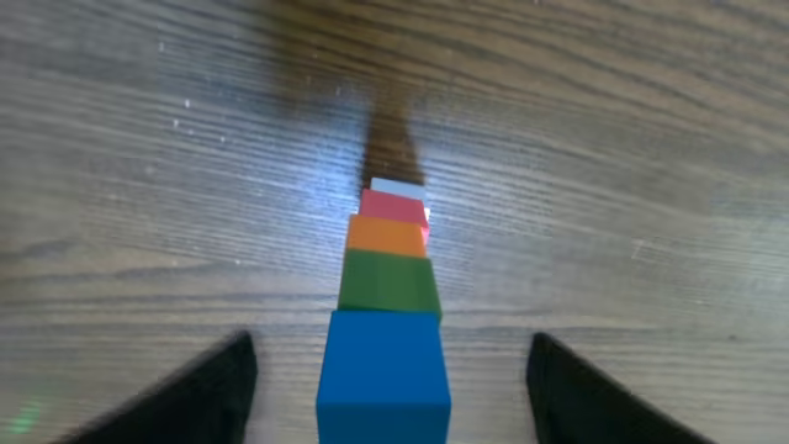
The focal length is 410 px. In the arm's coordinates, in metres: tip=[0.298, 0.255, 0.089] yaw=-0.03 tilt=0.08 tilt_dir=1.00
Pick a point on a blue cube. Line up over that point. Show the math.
Blue cube: pixel (385, 400)
Going straight down, the gripper lands at: (393, 338)
Gap right in the picture ~ -0.002 m
Gap up in the picture ~ -0.005 m
Picture right, in the arm's axes = (cos(yaw), sin(yaw)) = (cos(-0.03), sin(-0.03)) = (1.000, -0.030)
Picture up, in the arm's axes = (-sin(yaw), cos(yaw)) = (0.030, 1.000)
Move = gap right * picture right + gap up * picture up = -0.002 * (1.000, -0.030) + (-0.005) * (0.030, 1.000) = (-0.002, -0.005) m
Goal = tip + move = (0.298, 0.255) + (-0.002, -0.005) = (0.296, 0.250) m
Length of the move = sqrt((-0.002)**2 + (-0.005)**2) = 0.005 m
Already lined up (within 0.02 m)? 0.005 < 0.02, so yes
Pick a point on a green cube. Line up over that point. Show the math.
Green cube: pixel (387, 284)
Going straight down, the gripper lands at: (393, 338)
Gap right in the picture ~ -0.001 m
Gap up in the picture ~ 0.003 m
Picture right, in the arm's axes = (cos(yaw), sin(yaw)) = (cos(-0.03), sin(-0.03)) = (1.000, -0.030)
Picture up, in the arm's axes = (-sin(yaw), cos(yaw)) = (0.030, 1.000)
Move = gap right * picture right + gap up * picture up = -0.001 * (1.000, -0.030) + 0.003 * (0.030, 1.000) = (-0.001, 0.003) m
Goal = tip + move = (0.298, 0.255) + (-0.001, 0.003) = (0.297, 0.258) m
Length of the move = sqrt((-0.001)**2 + 0.003**2) = 0.003 m
Already lined up (within 0.02 m)? 0.003 < 0.02, so yes
